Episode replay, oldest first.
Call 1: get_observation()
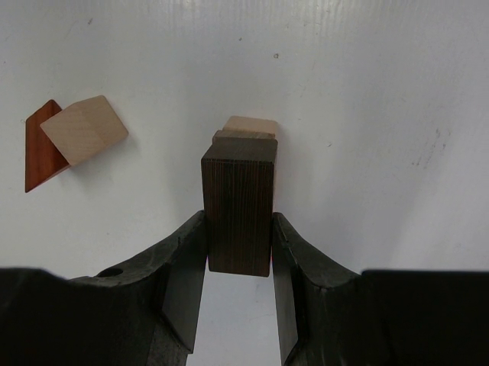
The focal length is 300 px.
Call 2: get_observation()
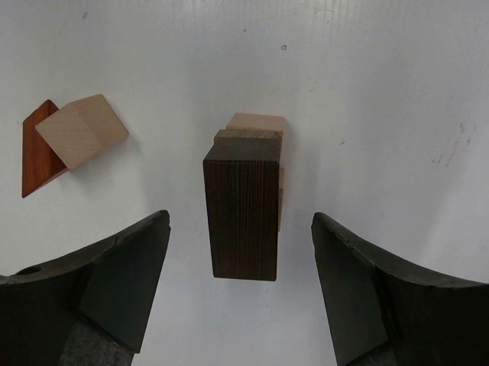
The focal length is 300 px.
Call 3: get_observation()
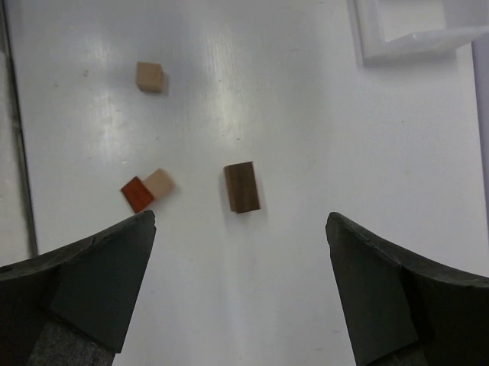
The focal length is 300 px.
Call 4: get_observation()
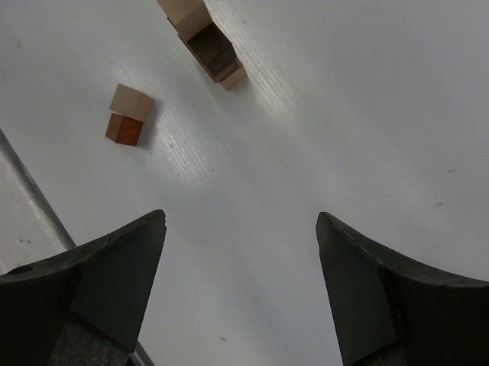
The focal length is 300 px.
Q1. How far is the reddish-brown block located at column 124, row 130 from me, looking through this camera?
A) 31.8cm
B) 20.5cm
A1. A

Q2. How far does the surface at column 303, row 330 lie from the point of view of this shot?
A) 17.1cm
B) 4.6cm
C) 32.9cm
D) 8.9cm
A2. C

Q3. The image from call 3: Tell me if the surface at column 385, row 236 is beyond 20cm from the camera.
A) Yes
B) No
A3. A

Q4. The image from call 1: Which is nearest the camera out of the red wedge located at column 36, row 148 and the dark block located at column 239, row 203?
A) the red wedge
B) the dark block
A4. B

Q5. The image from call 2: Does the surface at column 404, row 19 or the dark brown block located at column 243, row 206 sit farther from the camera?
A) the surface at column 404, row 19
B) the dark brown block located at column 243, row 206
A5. A

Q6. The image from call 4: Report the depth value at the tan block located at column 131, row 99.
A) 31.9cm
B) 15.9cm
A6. A

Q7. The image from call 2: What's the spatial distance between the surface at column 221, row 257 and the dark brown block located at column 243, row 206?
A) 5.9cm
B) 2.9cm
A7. B

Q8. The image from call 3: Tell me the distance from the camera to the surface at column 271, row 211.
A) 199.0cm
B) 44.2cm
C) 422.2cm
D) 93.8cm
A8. B

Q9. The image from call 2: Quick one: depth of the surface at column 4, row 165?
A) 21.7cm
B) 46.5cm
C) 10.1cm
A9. A

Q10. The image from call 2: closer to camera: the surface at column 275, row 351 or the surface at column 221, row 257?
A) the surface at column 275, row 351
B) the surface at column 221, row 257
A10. B

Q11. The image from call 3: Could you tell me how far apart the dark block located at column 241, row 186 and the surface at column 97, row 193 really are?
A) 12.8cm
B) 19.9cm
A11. B

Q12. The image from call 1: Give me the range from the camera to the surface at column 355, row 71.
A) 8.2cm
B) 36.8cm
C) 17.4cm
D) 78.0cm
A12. C

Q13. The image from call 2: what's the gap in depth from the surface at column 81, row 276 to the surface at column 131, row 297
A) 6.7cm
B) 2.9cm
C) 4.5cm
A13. B

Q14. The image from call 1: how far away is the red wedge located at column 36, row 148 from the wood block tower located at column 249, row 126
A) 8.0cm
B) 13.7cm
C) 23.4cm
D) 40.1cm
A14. B

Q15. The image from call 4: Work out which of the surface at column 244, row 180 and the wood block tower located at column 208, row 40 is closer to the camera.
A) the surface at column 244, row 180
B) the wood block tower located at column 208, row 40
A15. B

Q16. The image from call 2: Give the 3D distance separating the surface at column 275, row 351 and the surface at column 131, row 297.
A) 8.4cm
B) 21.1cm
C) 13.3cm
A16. B

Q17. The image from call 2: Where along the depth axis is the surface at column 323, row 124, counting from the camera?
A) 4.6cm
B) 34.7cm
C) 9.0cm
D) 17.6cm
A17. D

